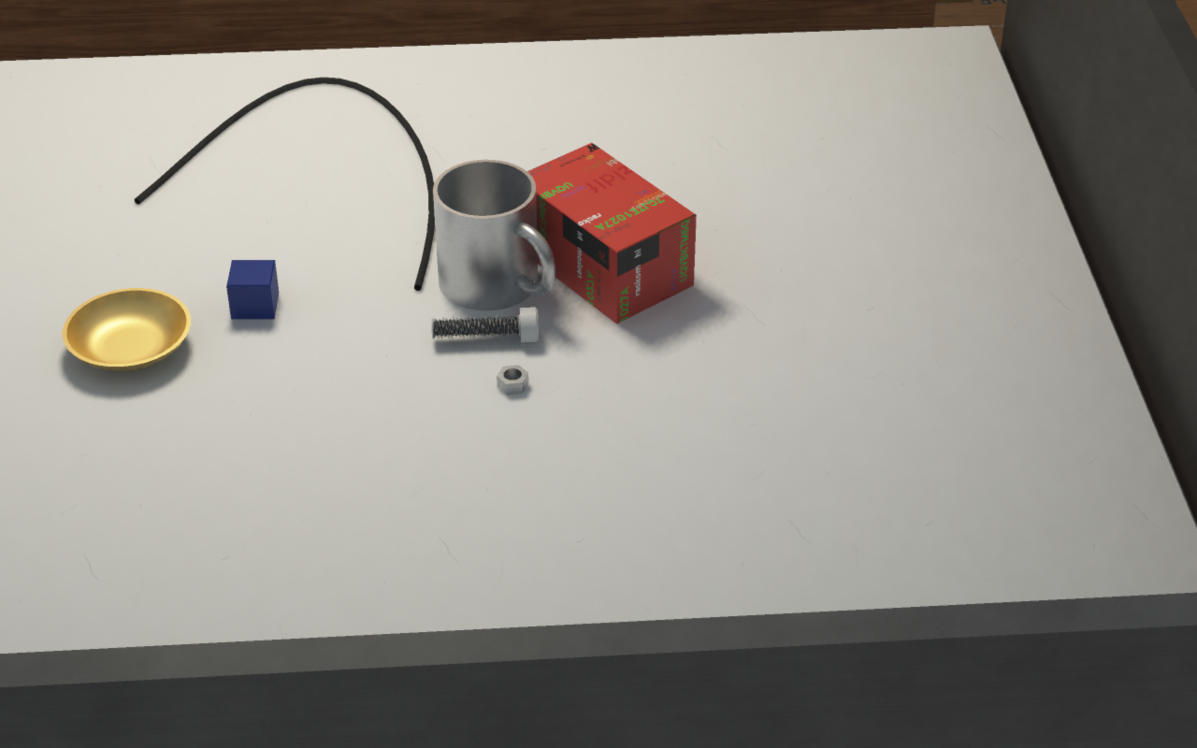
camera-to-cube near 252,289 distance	1.51 meters
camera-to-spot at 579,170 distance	1.56 meters
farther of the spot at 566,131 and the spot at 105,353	the spot at 566,131
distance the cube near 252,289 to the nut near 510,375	0.20 meters
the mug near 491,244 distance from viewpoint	1.50 meters
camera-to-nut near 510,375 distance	1.48 meters
